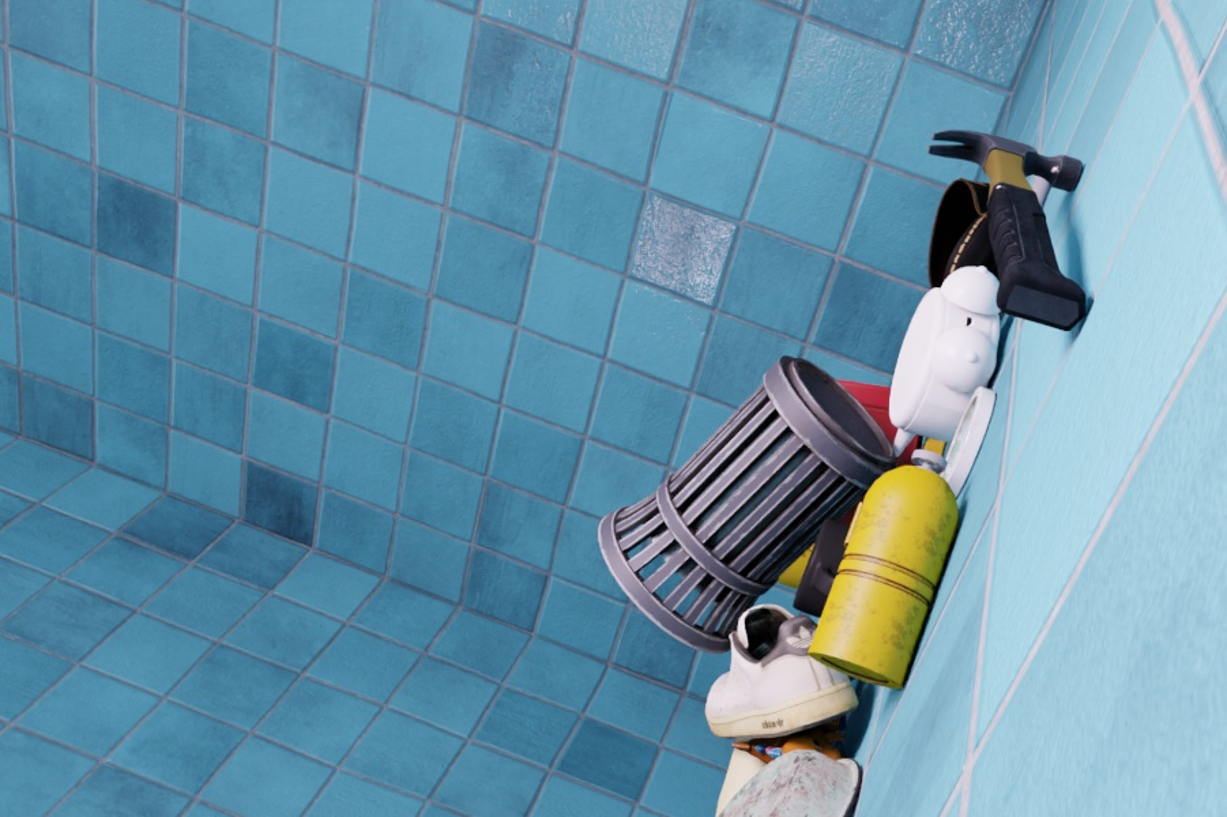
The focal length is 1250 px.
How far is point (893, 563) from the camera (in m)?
0.84
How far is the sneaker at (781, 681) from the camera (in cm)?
106.2
